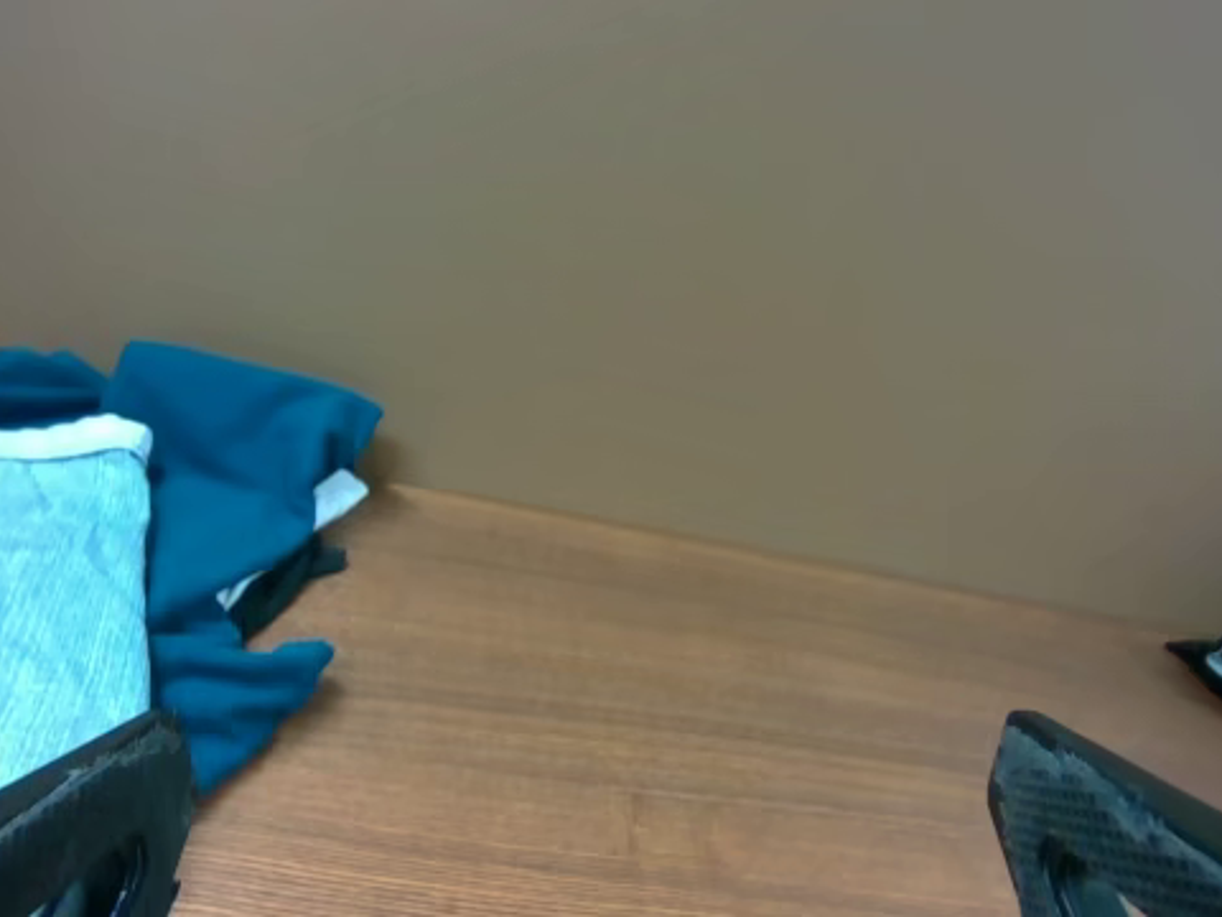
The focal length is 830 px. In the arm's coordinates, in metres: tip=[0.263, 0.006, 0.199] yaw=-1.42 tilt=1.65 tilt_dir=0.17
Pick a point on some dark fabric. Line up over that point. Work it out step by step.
Dark fabric: at (319, 559)
Spot straight below the gripper: below the picture
Gap right in the picture ≈ -0.120 m
Gap up in the picture ≈ 0.359 m
Picture right, in the arm's axes = (cos(yaw), sin(yaw)) = (cos(-1.42), sin(-1.42)) = (0.150, -0.989)
Picture up, in the arm's axes = (-sin(yaw), cos(yaw)) = (0.989, 0.150)
Move = gap right * picture right + gap up * picture up = -0.120 * (0.150, -0.989) + 0.359 * (0.989, 0.150) = (0.337, 0.173) m
Goal = tip + move = (0.263, 0.006) + (0.337, 0.173) = (0.600, 0.179) m
Distance to move = sqrt(0.337^2 + 0.173^2) = 0.379 m
Lined up before the move (within 0.02 m)? 0.379 >= 0.02, so no
